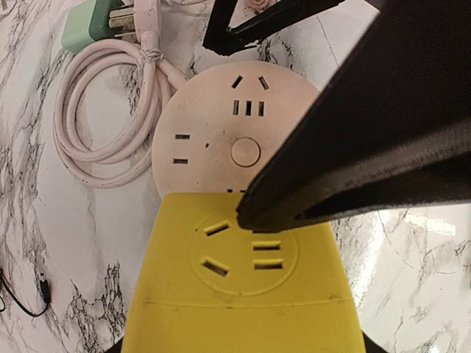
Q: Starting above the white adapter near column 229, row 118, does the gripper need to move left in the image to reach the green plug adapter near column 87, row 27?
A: yes
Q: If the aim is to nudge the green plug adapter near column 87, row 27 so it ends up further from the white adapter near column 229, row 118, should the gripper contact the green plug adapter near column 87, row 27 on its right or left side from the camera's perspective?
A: right
